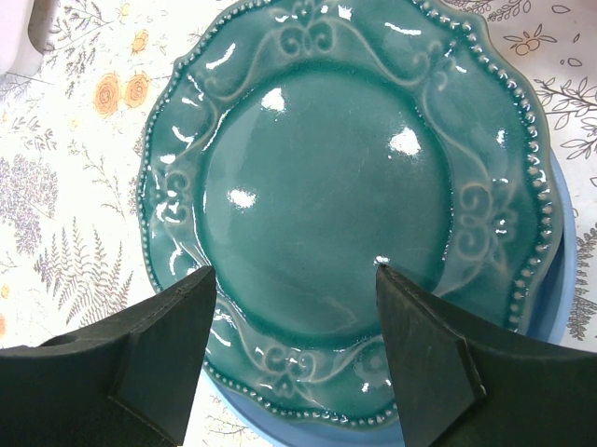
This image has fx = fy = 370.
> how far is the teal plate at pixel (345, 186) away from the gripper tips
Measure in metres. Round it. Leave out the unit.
0.05
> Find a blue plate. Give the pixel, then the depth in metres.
(557, 279), 0.12 metres
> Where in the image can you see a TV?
TV not found
